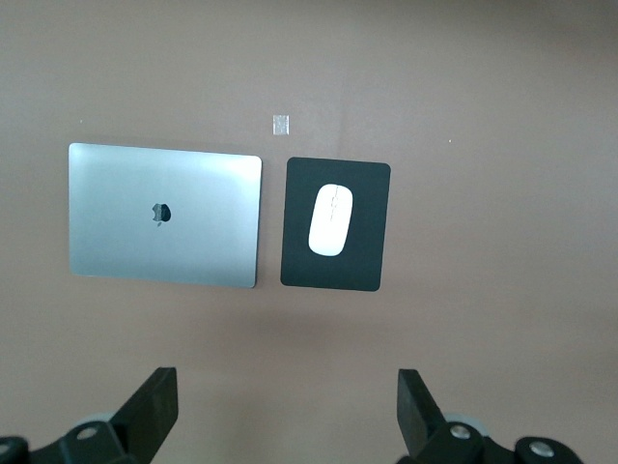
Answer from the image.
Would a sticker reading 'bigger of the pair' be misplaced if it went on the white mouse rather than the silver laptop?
Yes.

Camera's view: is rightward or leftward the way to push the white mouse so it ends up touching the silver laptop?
Leftward.

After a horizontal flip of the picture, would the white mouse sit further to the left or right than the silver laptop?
Left.

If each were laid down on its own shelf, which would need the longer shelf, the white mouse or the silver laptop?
The silver laptop.

